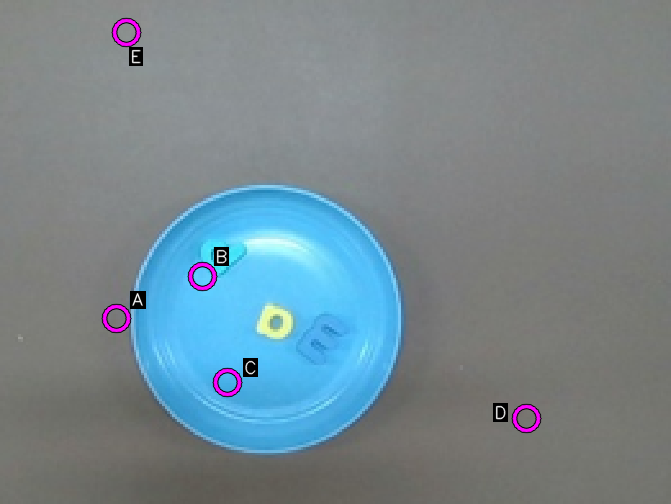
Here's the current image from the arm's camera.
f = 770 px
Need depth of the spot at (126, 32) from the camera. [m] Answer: 0.556
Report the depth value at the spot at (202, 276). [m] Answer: 0.563
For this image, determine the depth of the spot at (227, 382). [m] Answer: 0.568
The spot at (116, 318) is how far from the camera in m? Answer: 0.566
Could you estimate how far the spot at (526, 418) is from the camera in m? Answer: 0.600
